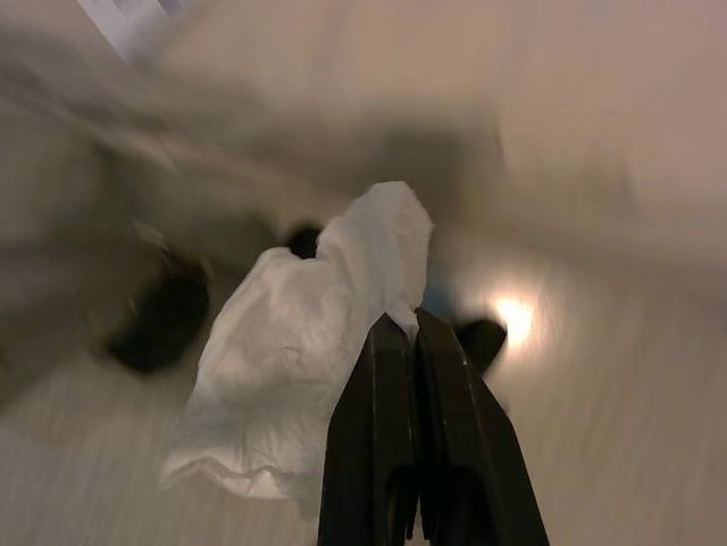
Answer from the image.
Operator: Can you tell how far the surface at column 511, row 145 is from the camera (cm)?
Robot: about 21.8 cm
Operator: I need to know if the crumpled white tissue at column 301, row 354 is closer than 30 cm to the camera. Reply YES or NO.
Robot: YES
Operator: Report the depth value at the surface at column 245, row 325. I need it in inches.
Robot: about 5.9 in
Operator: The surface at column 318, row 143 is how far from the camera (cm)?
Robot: about 26.2 cm
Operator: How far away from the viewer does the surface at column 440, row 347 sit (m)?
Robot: about 0.083 m
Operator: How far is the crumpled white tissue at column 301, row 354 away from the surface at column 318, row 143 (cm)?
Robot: about 15.8 cm
